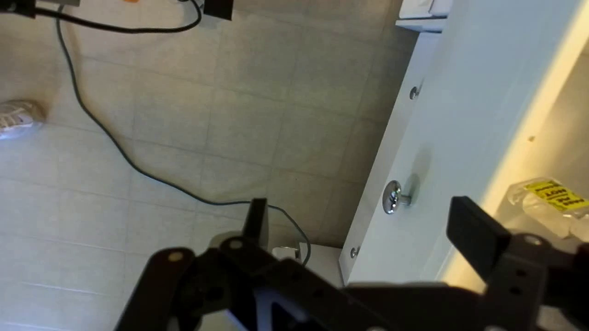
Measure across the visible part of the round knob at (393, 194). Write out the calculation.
Actual span ≈ 2.2 cm
Edges: (388, 183), (398, 205)
Apparent span = sqrt((398 - 388)^2 + (205 - 183)^2) = 24 px
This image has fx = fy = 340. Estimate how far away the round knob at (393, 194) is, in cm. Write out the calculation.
Depth = focal length * actual span / apparent span = 340 * 2.2 / 24 = 31.2 cm
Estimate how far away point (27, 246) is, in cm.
122.3
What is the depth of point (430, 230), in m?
0.26
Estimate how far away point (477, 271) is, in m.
0.14
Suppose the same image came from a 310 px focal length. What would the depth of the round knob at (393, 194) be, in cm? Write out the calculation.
Depth = focal length * actual span / apparent span = 310 * 2.2 / 24 = 28.4 cm
